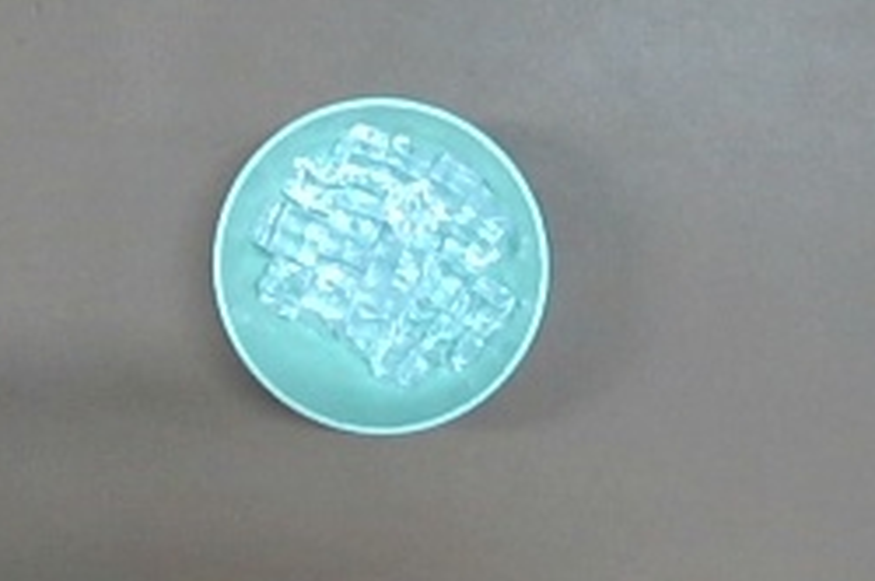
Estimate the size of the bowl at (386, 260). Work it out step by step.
True span ≈ 13.7 cm
Opposite edges: (383, 99), (383, 435)
Apparent span = 435 - 99 = 336 px
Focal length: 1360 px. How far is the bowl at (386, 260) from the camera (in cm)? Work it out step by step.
Depth = focal length · true span / apparent span = 1360 · 13.7 / 336 = 55.5 cm
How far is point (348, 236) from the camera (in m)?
0.57
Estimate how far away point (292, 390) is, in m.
0.56
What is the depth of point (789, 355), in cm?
60.2
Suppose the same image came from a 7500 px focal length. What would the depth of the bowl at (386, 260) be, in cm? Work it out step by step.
Depth = focal length · true span / apparent span = 7500 · 13.7 / 336 = 305.8 cm
